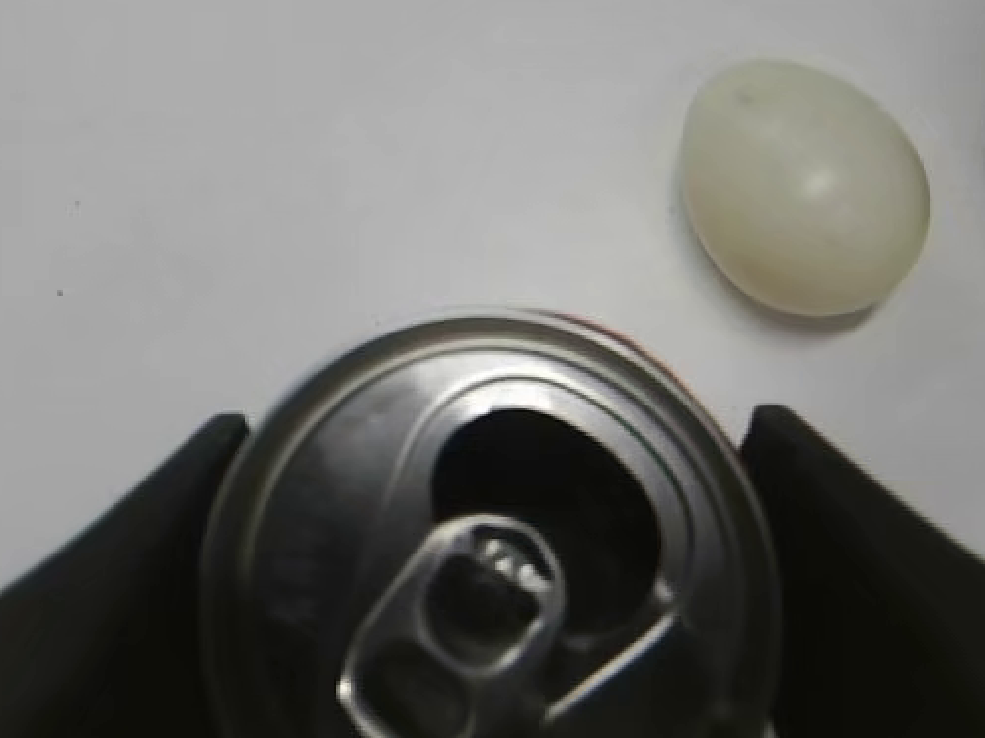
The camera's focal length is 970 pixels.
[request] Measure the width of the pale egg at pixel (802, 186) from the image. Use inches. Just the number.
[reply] 1.8
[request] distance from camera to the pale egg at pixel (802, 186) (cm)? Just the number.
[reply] 17.2
